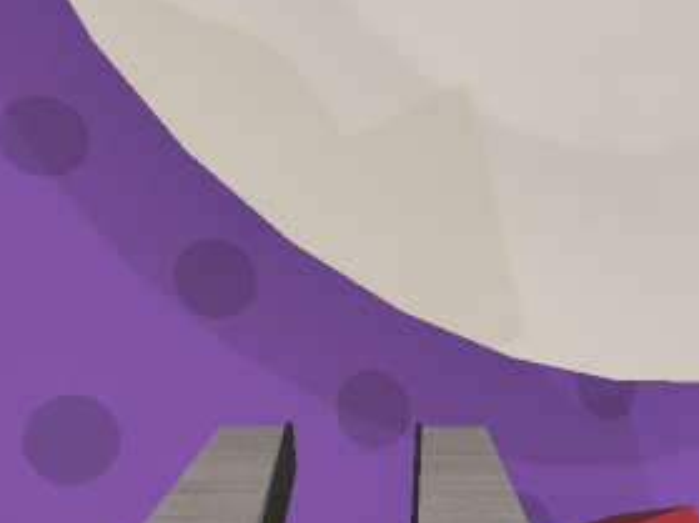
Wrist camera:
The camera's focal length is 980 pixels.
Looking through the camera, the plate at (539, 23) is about 19 centimeters away.
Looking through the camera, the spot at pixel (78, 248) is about 15 centimeters away.
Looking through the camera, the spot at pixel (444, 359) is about 16 centimeters away.
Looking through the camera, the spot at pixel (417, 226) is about 15 centimeters away.
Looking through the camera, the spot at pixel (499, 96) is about 18 centimeters away.
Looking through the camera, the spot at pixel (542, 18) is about 19 centimeters away.
